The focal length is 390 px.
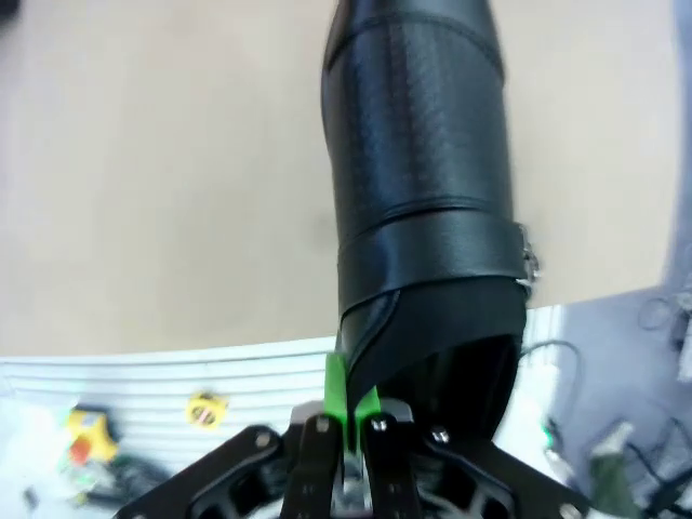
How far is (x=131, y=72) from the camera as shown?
0.891ft

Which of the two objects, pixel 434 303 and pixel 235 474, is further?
pixel 434 303

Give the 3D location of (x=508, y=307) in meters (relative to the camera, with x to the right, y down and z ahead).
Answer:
(0.049, 0.012, 0.111)

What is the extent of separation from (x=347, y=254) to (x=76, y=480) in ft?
2.570

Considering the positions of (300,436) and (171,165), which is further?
(171,165)

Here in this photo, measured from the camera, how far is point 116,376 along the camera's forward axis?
54.1 centimetres

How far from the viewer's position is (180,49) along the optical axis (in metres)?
0.269

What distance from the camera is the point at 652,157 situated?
32.0cm

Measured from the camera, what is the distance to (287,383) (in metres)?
0.555

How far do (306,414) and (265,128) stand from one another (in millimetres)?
250

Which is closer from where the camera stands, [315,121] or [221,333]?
[315,121]

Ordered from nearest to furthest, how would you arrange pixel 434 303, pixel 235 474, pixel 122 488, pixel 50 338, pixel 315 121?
pixel 235 474, pixel 434 303, pixel 315 121, pixel 50 338, pixel 122 488

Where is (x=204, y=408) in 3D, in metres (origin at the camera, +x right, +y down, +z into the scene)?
(-0.214, 0.210, 0.543)

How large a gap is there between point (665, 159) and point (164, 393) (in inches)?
29.60

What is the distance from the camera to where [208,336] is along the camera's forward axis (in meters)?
0.365

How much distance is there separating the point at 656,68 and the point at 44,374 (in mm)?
991

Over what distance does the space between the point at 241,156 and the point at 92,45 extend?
0.182m

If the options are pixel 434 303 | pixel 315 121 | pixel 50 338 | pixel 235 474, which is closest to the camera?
pixel 235 474

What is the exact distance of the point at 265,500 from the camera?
0.098 meters

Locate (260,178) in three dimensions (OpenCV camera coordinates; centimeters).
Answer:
(-7.2, -7.4, 31.5)

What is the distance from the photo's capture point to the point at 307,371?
1.796 ft

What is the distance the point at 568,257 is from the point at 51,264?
531 mm

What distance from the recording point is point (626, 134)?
12.25 inches
